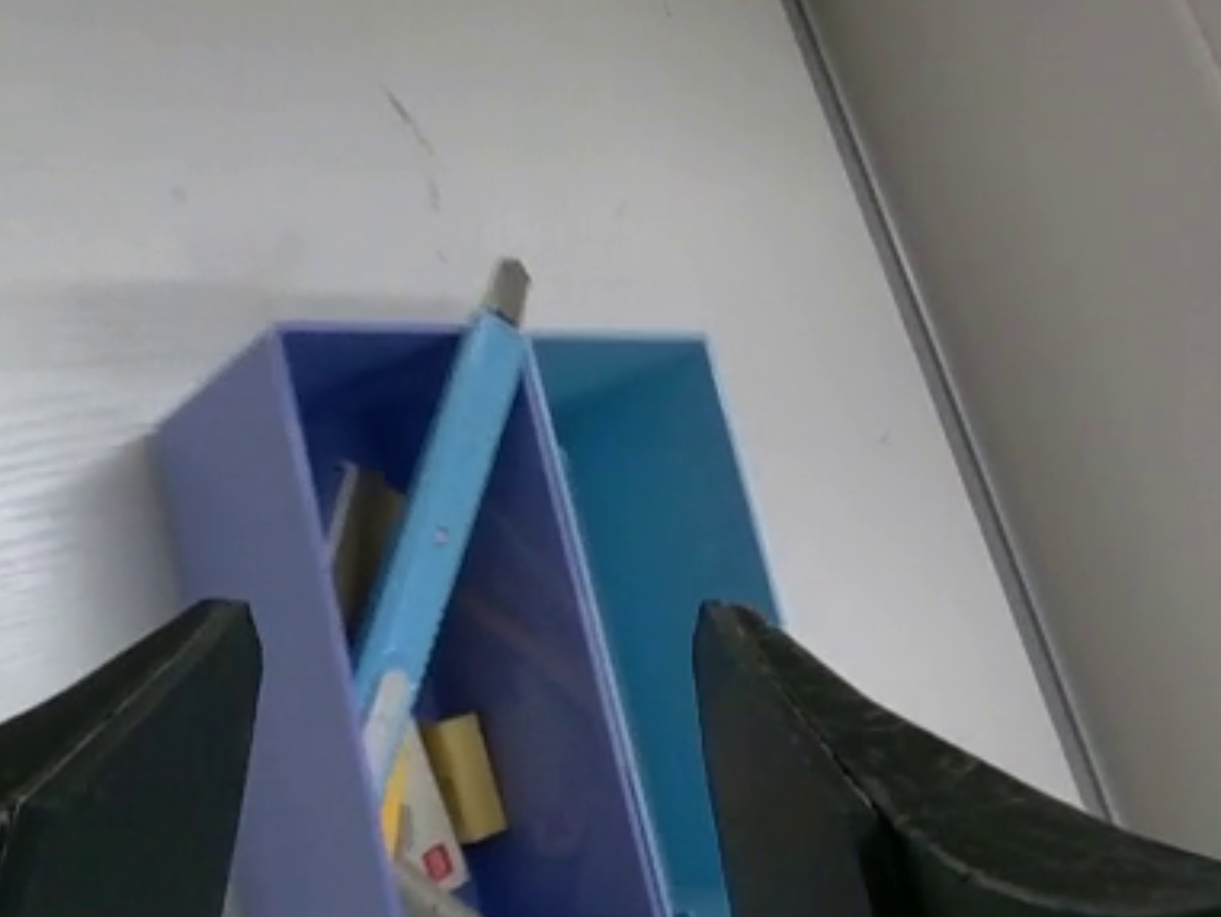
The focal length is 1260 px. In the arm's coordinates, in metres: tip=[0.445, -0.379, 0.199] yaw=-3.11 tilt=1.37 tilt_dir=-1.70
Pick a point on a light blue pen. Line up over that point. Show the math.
Light blue pen: pixel (466, 431)
Spot straight below the gripper: (3, 826)
Offset right in the image ~ 0.073 m
Offset up in the image ~ 0.092 m
Image right, in the arm's axes = (cos(yaw), sin(yaw)) = (cos(-3.11), sin(-3.11)) = (-1.000, -0.032)
Image up, in the arm's axes = (-sin(yaw), cos(yaw)) = (0.032, -1.000)
Move = offset right * image right + offset up * image up = 0.073 * (-1.000, -0.032) + 0.092 * (0.032, -1.000) = (-0.070, -0.094) m
Target = tip + move = (0.445, -0.379) + (-0.070, -0.094) = (0.375, -0.473) m
Length of the move = sqrt((-0.070)**2 + (-0.094)**2) = 0.117 m
Lined up before moving (within 0.02 m)? 0.117 >= 0.02, so no
